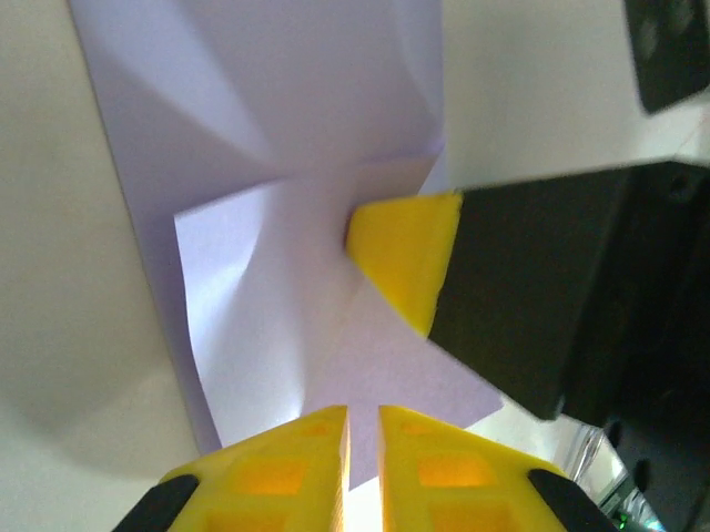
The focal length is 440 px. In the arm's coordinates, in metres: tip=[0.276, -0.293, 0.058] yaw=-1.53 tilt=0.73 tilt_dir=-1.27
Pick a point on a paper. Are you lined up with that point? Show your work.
Paper: at (277, 277)
Going straight down, the gripper lands at: (269, 360)
Error right in the image ≈ 0.004 m
Error up in the image ≈ 0.024 m
Image right, in the arm's axes = (cos(yaw), sin(yaw)) = (cos(-1.53), sin(-1.53)) = (0.041, -0.999)
Image up, in the arm's axes = (-sin(yaw), cos(yaw)) = (0.999, 0.041)
Move = error right × image right + error up × image up = 0.004 × (0.041, -0.999) + 0.024 × (0.999, 0.041) = (0.024, -0.003) m
New position = tip + move = (0.276, -0.293) + (0.024, -0.003) = (0.300, -0.296) m
Length of the move = √(0.024² + (-0.003)²) = 0.024 m
Lined up (within 0.02 m)? 0.024 ≥ 0.02, so no
